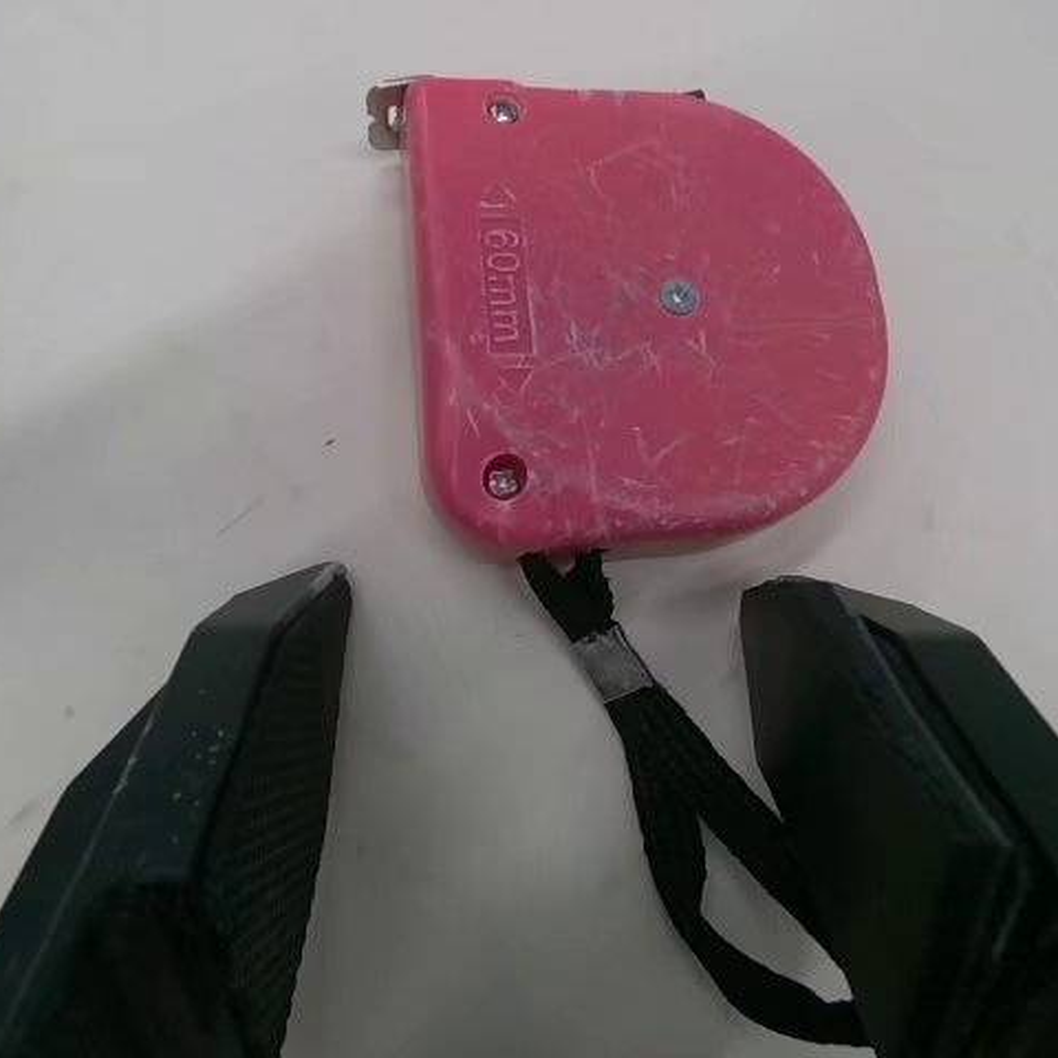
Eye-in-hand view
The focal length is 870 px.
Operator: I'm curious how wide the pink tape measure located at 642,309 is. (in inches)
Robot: 2.2 inches
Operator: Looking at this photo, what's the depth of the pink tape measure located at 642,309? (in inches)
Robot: 3.8 inches
